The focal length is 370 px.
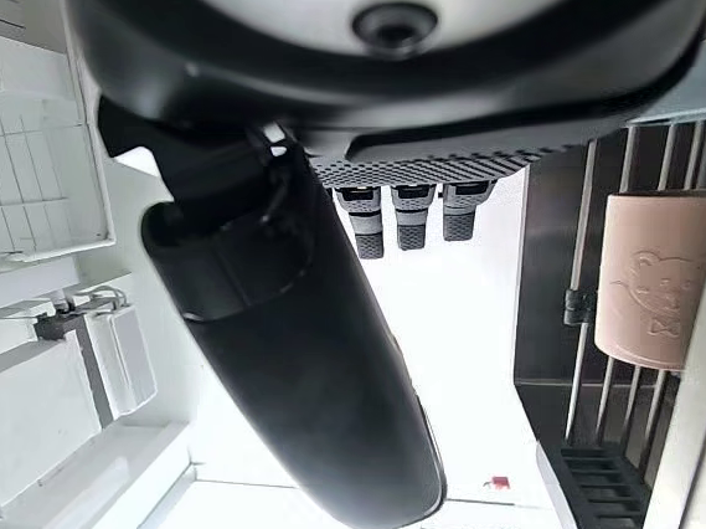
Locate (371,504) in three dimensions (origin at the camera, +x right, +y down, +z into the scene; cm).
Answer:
(0.4, 5.7, 8.7)

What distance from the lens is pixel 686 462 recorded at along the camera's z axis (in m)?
0.163

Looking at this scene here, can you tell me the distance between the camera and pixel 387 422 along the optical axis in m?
0.081

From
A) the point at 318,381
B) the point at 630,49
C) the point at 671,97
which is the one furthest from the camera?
the point at 671,97

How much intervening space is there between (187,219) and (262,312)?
0.020 meters

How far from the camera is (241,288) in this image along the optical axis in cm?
6.3

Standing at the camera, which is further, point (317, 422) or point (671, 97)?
point (671, 97)

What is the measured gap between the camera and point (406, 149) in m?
0.065

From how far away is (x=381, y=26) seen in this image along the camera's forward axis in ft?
0.154

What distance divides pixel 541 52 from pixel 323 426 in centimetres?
7.3

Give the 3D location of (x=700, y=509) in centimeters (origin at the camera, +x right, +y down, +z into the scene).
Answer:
(15.1, 10.7, 15.3)

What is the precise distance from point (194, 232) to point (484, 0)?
0.168ft

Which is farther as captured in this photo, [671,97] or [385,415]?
[671,97]

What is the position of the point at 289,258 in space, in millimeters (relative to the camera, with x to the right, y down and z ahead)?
(-11, -1, 64)

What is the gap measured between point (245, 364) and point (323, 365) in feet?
0.047

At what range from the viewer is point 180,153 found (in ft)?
0.189

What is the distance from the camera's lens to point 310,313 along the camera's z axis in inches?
2.68

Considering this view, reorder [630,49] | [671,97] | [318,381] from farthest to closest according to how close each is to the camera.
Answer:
[671,97]
[318,381]
[630,49]

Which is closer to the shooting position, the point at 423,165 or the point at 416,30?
the point at 416,30

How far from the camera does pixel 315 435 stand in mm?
77

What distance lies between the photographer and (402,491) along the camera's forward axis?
87 mm

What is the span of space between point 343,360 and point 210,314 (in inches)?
1.02

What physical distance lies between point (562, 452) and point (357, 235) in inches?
15.71
